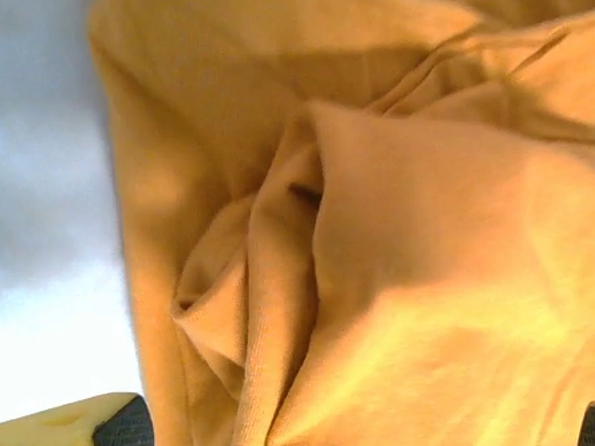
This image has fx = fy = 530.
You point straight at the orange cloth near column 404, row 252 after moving 1cm right and 2cm up.
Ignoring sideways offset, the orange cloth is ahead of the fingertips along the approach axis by 3cm.
